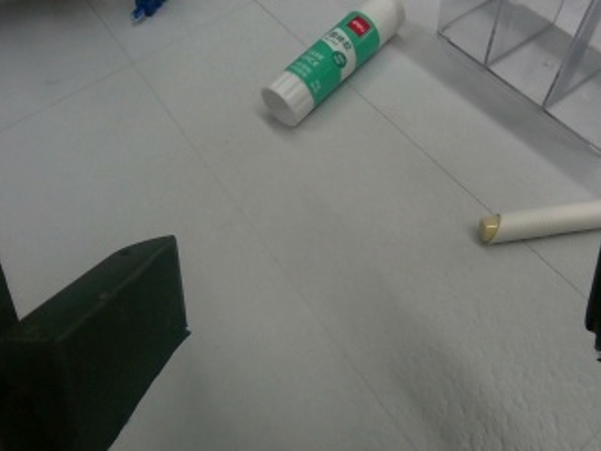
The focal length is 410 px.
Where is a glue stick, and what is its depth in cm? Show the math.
Position in the image: (316, 74)
Opposite edges: (321, 39), (351, 73)
Span in pixels = sqrt((351 - 321)^2 + (73 - 39)^2) = 45 px
True span ≈ 2.3 cm
Distance from the camera = focal length * true span / span in pixels = 410 * 2.3 / 45 = 21.0 cm
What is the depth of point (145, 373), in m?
0.07
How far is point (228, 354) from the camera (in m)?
0.17
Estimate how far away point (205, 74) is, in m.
0.25
